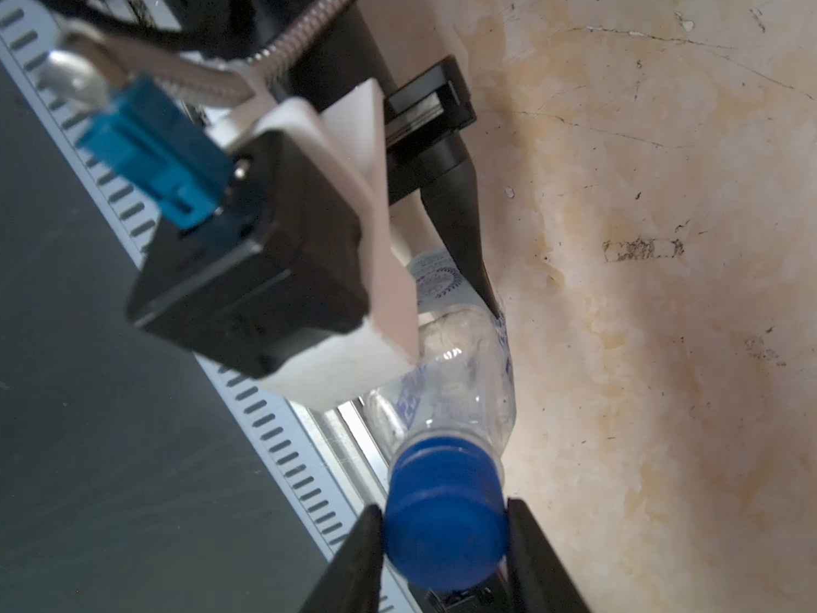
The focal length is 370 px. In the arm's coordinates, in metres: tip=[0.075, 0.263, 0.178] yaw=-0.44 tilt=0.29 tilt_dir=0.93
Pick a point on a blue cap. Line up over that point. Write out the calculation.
Blue cap: pixel (443, 518)
Going straight down, the gripper lands at: (433, 347)
Gap right in the image ≈ -0.001 m
Gap up in the image ≈ 0.009 m (as if seen from straight overhead; perspective puts the point's pixel below the landing spot)
Image right, in the arm's axes = (cos(yaw), sin(yaw)) = (cos(-0.44), sin(-0.44)) = (0.905, -0.426)
Image up, in the arm's axes = (-sin(yaw), cos(yaw)) = (0.426, 0.905)
Move = gap right × image right + gap up × image up = -0.001 × (0.905, -0.426) + 0.009 × (0.426, 0.905) = (0.003, 0.009) m
Target = tip + move = (0.075, 0.263) + (0.003, 0.009) = (0.078, 0.272) m
Distance to move = √(0.003² + 0.009²) = 0.009 m
Lined up to begin with (within 0.02 m)? 0.009 < 0.02, so yes
